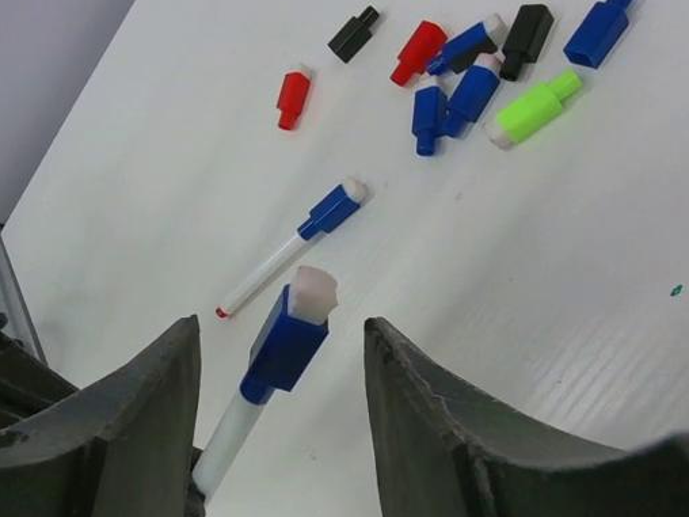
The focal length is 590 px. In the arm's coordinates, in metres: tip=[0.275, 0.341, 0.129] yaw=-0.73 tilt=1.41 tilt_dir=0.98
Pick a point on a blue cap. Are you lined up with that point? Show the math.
Blue cap: pixel (288, 341)
Going straight down, the gripper lands at: (280, 328)
Error right in the image: about 0.008 m
Error up in the image: about -0.008 m
Image right, in the arm's axes = (cos(yaw), sin(yaw)) = (cos(-0.73), sin(-0.73)) = (0.745, -0.667)
Image up, in the arm's axes = (-sin(yaw), cos(yaw)) = (0.667, 0.745)
Move = error right * image right + error up * image up = 0.008 * (0.745, -0.667) + (-0.008) * (0.667, 0.745) = (0.001, -0.011) m
New position = tip + move = (0.275, 0.341) + (0.001, -0.011) = (0.276, 0.330) m
Distance to move = sqrt(0.001^2 + (-0.011)^2) = 0.011 m
Lined up (within 0.02 m)? 0.011 < 0.02, so yes
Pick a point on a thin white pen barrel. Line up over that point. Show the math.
Thin white pen barrel: pixel (296, 243)
Going straight down, the gripper lands at: (280, 328)
Error right in the image: about -0.085 m (measured parallel to the ground, though from here the point appears right of the landing spot)
Error up in the image: about 0.101 m
Image right, in the arm's axes = (cos(yaw), sin(yaw)) = (cos(-0.73), sin(-0.73)) = (0.745, -0.667)
Image up, in the arm's axes = (-sin(yaw), cos(yaw)) = (0.667, 0.745)
Move = error right * image right + error up * image up = -0.085 * (0.745, -0.667) + 0.101 * (0.667, 0.745) = (0.004, 0.132) m
New position = tip + move = (0.275, 0.341) + (0.004, 0.132) = (0.279, 0.473) m
Distance to move = sqrt(0.004^2 + 0.132^2) = 0.132 m
Already lined up (within 0.02 m)? 0.132 >= 0.02, so no
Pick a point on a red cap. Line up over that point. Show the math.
Red cap: pixel (427, 37)
Going straight down, the gripper lands at: (280, 328)
Error right in the image: about 0.008 m
Error up in the image: about 0.184 m
Image right, in the arm's axes = (cos(yaw), sin(yaw)) = (cos(-0.73), sin(-0.73)) = (0.745, -0.667)
Image up, in the arm's axes = (-sin(yaw), cos(yaw)) = (0.667, 0.745)
Move = error right * image right + error up * image up = 0.008 * (0.745, -0.667) + 0.184 * (0.667, 0.745) = (0.129, 0.132) m
New position = tip + move = (0.275, 0.341) + (0.129, 0.132) = (0.404, 0.473) m
Distance to move = sqrt(0.129^2 + 0.132^2) = 0.185 m
Already lined up (within 0.02 m)? 0.185 >= 0.02, so no
